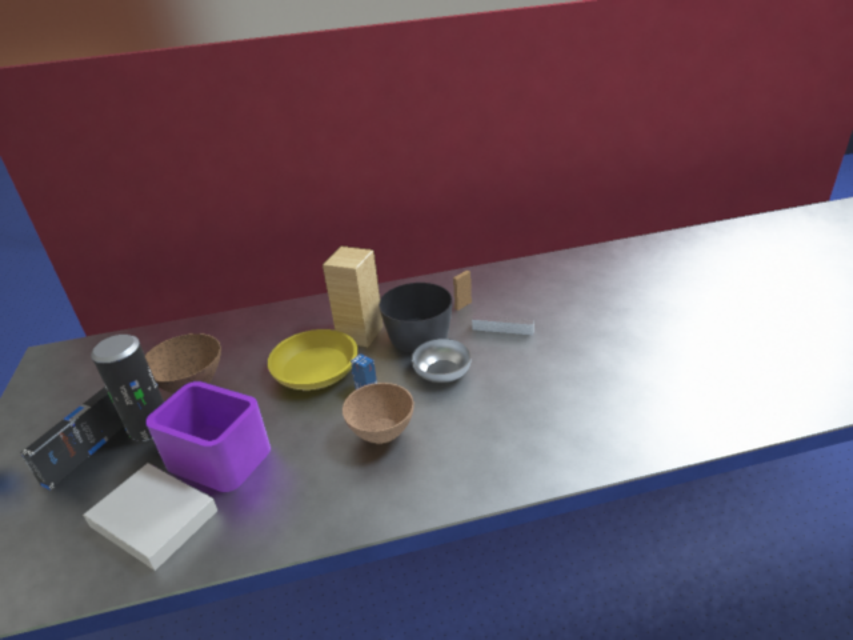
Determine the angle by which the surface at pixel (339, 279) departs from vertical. 0°
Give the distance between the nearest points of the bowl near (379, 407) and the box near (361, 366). 0.031 meters
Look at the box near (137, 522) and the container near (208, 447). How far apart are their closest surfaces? 0.012 meters
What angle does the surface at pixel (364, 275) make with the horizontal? 90°
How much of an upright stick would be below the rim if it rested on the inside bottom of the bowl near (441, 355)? 0.025 meters
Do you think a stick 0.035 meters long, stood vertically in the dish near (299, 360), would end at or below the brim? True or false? false
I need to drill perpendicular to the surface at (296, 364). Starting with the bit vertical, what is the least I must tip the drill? 1°
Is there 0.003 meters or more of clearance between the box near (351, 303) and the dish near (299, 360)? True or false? true
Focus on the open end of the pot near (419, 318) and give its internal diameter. 0.105 meters
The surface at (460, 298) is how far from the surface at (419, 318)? 0.073 meters
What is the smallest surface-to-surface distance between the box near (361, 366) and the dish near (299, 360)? 0.016 meters
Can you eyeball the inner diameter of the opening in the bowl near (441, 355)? 0.078 meters
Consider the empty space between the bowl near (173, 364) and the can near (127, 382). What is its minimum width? 0.006 meters
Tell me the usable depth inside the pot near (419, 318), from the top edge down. 0.059 meters
